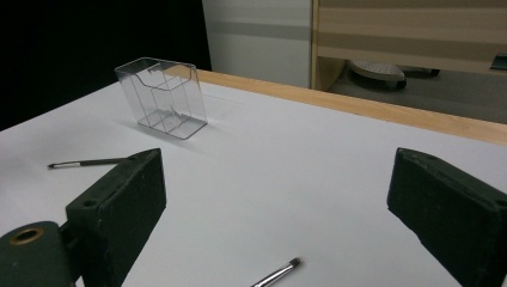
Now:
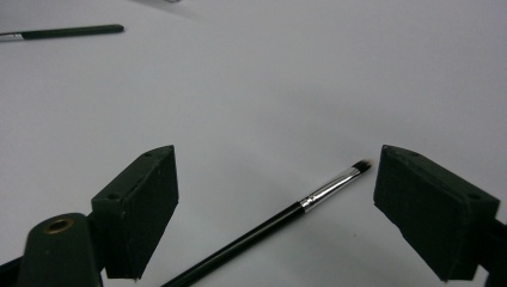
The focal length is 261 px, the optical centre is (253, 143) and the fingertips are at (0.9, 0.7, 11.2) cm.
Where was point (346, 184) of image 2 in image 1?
[283, 274]
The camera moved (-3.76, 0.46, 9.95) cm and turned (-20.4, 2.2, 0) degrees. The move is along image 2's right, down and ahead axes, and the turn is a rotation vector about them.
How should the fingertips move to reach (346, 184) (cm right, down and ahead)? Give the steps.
Same point in image 1: (283, 274)
Lens distortion: small
Corrected for the turn = (283, 274) rotated by (20.4, -2.2, 0) degrees = (270, 171)
Disparity in x = 270 - 346 = -76 px
Pixels from centre = 270 - 253 = 17 px
Depth = (focal length * move right - pixels from centre * move ahead) / disparity = (261 * (-3.76) - 17 * 9.95) / (-76) = (-981.36 - 169.15) / (-76) = -1150.51 / (-76) = 15.1 cm
Right of the camera = (x - centre x) * depth / focal length = (346 - 253) * 15.1 / 261 = 5.4 cm
Down from the camera = (y - centre y) * depth / focal length = (184 - 143) * 15.1 / 261 = 2.4 cm
Offset = (right, down, depth) - fingertips = (5.4, 2.4, 15.1) - (0.9, 0.7, 11.2) = (4.5, 1.7, 3.9) cm
Is that point where the fingertips would close? no
